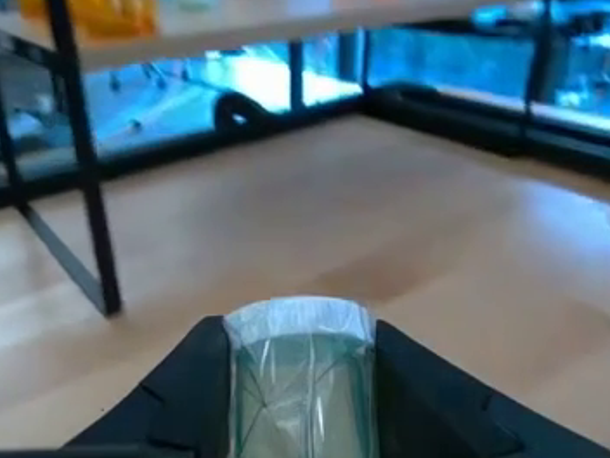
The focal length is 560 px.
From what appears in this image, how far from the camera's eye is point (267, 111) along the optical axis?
59.7 centimetres

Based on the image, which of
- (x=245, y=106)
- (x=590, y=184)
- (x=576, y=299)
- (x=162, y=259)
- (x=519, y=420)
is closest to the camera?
(x=519, y=420)

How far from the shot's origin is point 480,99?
66.4 centimetres

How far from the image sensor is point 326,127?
63.9 cm

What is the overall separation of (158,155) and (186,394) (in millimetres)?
482

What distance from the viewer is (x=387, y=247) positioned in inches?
15.46

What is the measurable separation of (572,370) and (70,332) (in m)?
0.262

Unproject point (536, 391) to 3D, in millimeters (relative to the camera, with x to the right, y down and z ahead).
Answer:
(107, 76, 269)

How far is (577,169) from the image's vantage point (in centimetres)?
51.3

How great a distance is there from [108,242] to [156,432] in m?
0.251

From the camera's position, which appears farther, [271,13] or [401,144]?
[401,144]

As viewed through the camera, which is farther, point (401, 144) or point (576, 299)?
point (401, 144)

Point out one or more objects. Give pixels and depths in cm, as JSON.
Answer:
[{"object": "green bottle", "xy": [298, 443], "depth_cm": 8.3}]

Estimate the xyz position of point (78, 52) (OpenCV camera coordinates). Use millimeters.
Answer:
(-107, -83, 257)

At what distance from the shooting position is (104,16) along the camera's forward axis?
0.276m

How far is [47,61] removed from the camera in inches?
10.43

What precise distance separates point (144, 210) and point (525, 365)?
0.972 feet

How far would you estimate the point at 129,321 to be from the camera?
310mm
